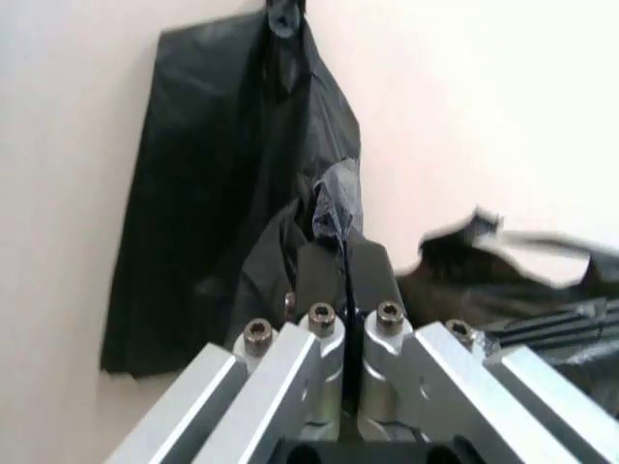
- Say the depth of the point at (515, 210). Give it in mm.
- roughly 795 mm
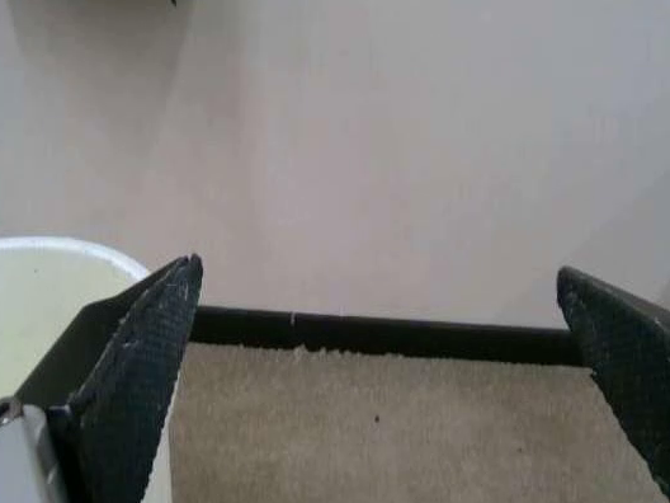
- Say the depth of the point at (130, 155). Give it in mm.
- roughly 555 mm
